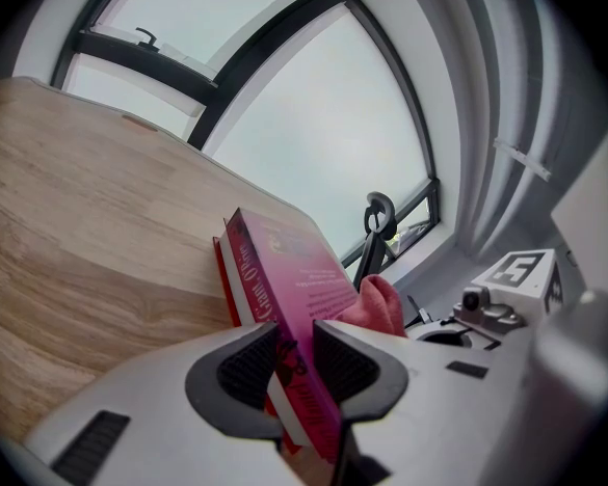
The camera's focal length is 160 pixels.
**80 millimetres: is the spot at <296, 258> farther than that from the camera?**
yes

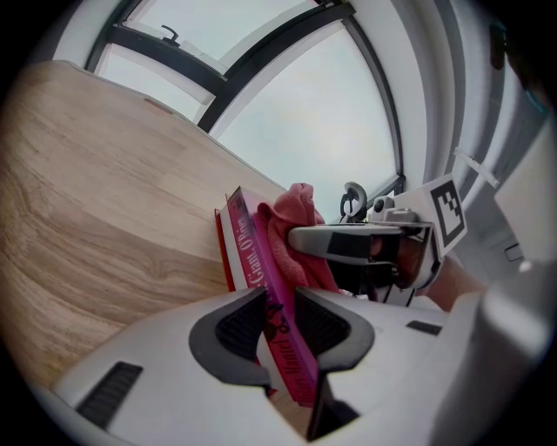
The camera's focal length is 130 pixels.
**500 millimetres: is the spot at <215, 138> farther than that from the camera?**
yes

